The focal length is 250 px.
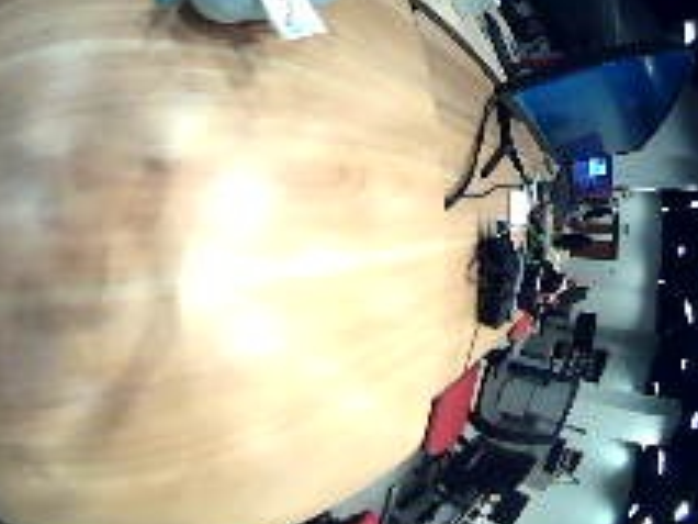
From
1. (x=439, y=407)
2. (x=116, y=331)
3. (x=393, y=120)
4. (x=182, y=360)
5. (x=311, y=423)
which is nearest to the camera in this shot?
(x=116, y=331)

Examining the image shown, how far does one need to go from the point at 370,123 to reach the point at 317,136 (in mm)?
65

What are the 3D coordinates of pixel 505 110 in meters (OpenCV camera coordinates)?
(0.457, -0.409, 0.561)

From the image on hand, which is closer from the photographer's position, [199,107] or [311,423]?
[199,107]

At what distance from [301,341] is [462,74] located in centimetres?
61.6

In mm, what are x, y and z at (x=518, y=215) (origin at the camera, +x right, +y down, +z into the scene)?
(526, -130, 678)

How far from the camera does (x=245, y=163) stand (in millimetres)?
145

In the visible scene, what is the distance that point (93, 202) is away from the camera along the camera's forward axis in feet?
0.291

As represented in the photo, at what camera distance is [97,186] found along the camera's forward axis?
8.9 cm

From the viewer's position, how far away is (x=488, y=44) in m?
0.587

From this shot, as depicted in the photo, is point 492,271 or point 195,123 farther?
point 492,271

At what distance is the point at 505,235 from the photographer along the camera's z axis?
48.7 centimetres

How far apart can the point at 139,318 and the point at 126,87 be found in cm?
14.3

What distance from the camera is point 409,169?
9.98 inches

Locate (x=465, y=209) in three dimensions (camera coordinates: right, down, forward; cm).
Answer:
(21.9, -9.3, 43.6)

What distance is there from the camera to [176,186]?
119 mm

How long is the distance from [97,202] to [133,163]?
3.1 centimetres

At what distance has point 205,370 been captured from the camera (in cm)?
14.0

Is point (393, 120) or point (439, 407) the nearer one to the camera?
point (393, 120)

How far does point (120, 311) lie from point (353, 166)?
0.203 m

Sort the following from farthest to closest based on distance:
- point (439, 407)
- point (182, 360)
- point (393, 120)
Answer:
point (439, 407), point (393, 120), point (182, 360)

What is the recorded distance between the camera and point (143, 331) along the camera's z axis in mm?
114

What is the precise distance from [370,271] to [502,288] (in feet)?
1.210
